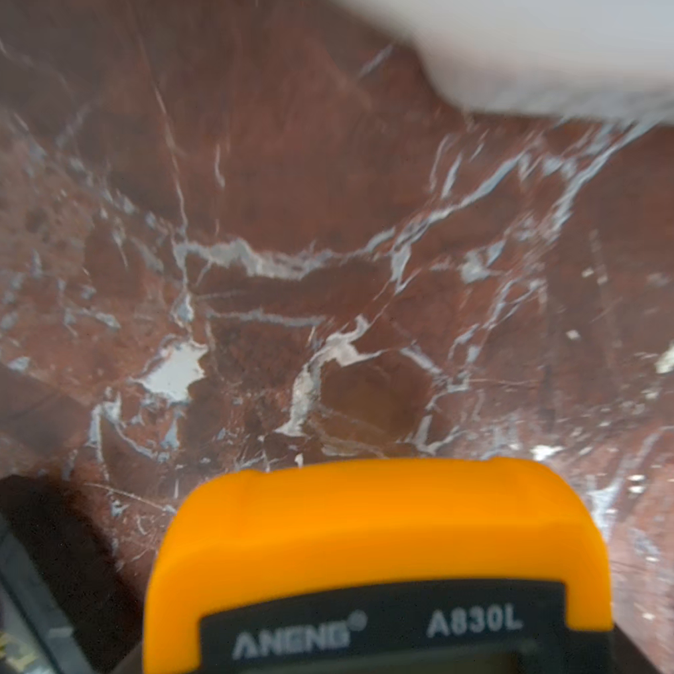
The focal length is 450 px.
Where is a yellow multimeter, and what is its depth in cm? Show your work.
Location: (378, 606)
Edge pixels: (145, 609), (610, 609)
Span in the image = 610 - 145 = 465 px
Real span ≈ 6.5 cm
Distance = focal length · real span / span in the image = 450 · 6.5 / 465 = 6.3 cm
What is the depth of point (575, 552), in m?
0.064
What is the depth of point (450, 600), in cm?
6.3
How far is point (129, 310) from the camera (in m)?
0.136
